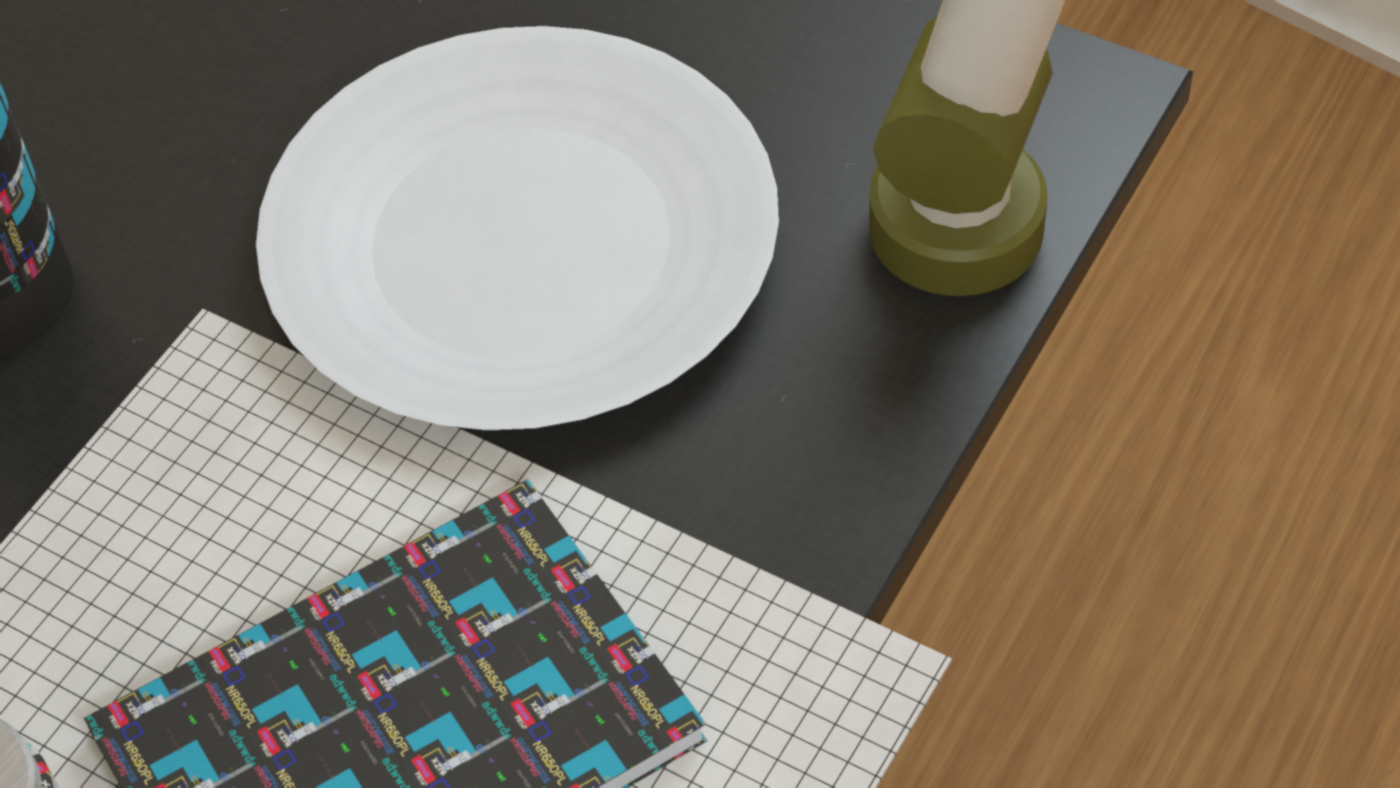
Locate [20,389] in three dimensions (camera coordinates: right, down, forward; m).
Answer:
(-0.341, -0.002, 1.274)

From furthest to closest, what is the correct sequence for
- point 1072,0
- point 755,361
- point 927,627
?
point 1072,0 → point 927,627 → point 755,361

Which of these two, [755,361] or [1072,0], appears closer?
[755,361]

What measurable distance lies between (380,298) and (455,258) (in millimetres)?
45

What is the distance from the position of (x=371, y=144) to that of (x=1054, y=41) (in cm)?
37.4

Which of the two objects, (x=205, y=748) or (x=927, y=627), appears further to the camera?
(x=927, y=627)

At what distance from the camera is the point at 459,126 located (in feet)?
4.45

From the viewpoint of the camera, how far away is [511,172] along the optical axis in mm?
1340

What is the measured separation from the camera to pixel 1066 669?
6.080 feet

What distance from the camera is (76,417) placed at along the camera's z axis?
1262mm

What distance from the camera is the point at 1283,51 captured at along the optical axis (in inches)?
86.67

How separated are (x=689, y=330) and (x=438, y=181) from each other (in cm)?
17.5

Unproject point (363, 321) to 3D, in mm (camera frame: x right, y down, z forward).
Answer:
(-169, -36, 1279)

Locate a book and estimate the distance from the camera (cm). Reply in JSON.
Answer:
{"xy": [421, 678], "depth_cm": 114.5}

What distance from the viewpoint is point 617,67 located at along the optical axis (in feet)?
4.47

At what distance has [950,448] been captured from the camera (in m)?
1.23

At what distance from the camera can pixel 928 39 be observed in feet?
4.04

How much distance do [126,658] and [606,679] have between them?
22.7cm
